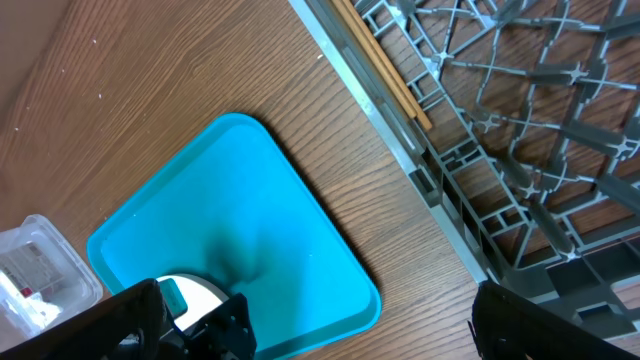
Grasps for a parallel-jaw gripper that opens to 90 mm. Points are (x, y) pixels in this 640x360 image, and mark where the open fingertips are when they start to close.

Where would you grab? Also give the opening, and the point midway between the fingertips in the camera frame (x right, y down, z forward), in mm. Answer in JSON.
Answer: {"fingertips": [[541, 99], [549, 49]], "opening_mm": 39, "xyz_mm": [182, -83, 257]}

